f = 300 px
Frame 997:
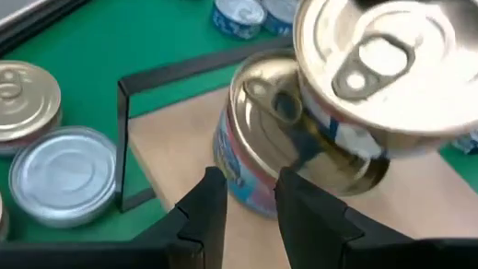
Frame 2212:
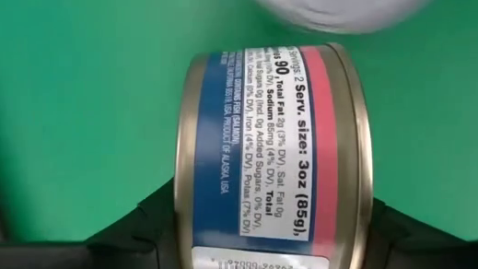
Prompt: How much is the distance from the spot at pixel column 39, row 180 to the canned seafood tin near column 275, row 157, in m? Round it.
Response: Around 0.19 m, point to point.

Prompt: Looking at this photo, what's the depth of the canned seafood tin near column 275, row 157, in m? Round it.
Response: The camera is 0.07 m from the canned seafood tin near column 275, row 157.

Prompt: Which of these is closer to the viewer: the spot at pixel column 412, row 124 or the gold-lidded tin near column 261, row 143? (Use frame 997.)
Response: Pretty sure it's the spot at pixel column 412, row 124.

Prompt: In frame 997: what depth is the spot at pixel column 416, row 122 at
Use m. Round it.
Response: Roughly 0.10 m from the viewpoint.

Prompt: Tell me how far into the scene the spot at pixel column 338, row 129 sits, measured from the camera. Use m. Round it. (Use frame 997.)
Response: 0.12 m from the camera.

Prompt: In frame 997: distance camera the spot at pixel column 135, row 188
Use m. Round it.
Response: Roughly 0.29 m from the viewpoint.

